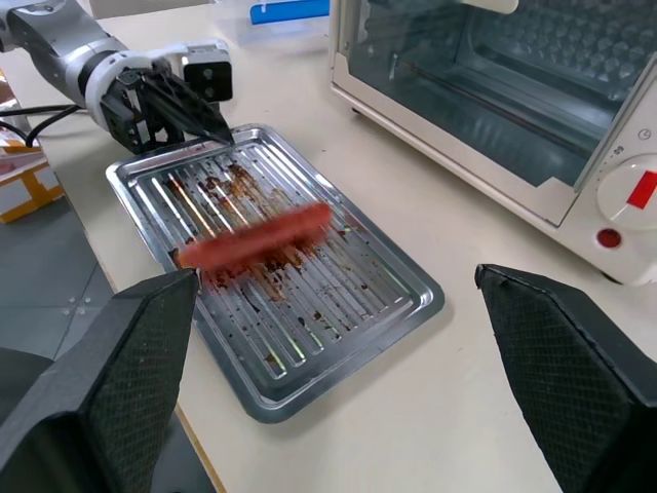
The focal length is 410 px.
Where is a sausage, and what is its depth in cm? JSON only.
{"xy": [229, 251], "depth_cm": 26.7}
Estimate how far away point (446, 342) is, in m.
0.241
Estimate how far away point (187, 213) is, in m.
0.306
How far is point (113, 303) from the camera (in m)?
0.074
